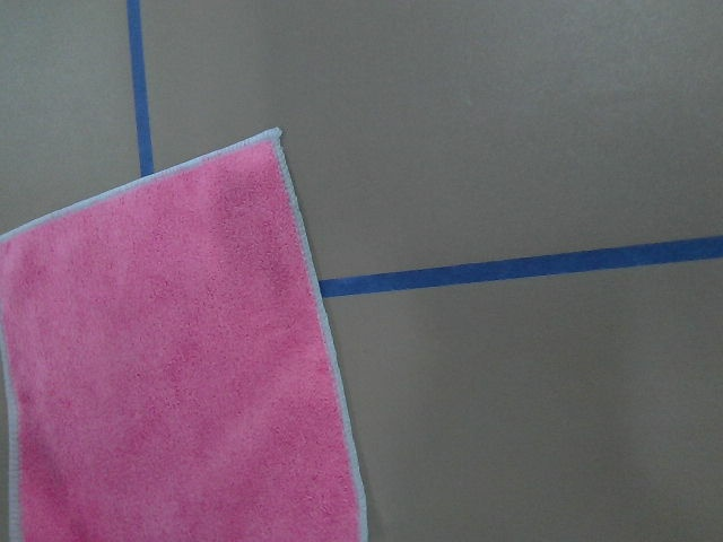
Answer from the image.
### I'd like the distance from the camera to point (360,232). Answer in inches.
roughly 11.4 inches

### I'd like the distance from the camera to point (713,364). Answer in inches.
roughly 9.3 inches

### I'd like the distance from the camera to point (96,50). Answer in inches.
roughly 13.7 inches

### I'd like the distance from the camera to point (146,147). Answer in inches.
roughly 13.2 inches

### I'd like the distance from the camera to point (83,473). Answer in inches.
roughly 13.4 inches

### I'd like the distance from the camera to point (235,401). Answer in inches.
roughly 12.2 inches

